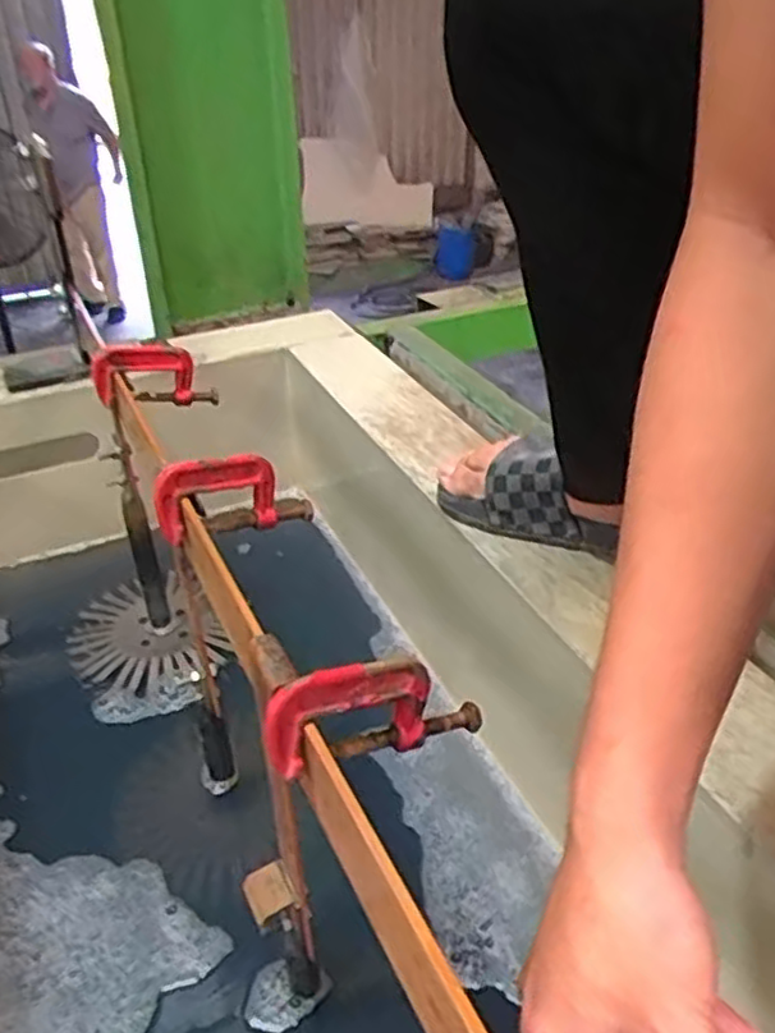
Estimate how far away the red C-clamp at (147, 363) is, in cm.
79.0
